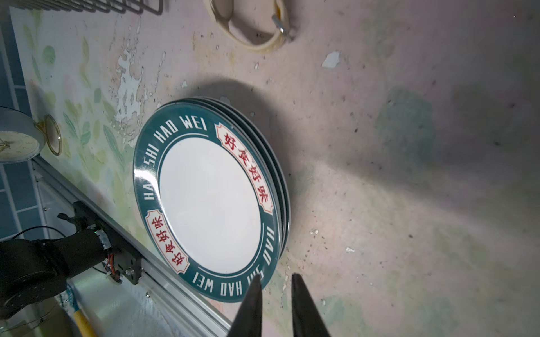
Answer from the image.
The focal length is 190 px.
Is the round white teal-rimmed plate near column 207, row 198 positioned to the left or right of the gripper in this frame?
left
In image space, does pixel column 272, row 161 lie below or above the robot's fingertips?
above
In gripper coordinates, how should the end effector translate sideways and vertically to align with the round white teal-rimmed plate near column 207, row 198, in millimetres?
70 millimetres to the left and 23 millimetres down
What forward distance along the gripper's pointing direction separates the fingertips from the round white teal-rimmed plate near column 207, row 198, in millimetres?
about 105 millimetres
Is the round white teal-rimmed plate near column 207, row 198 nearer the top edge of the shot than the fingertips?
yes
